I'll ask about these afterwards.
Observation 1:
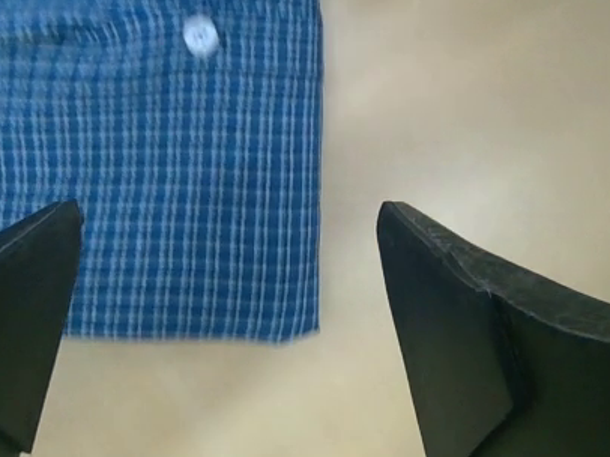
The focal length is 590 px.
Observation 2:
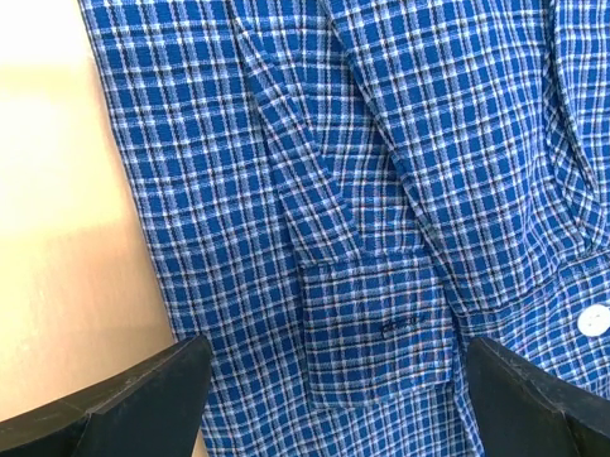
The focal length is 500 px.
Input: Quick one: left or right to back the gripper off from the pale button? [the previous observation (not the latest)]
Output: right
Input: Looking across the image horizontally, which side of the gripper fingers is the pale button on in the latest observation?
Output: right
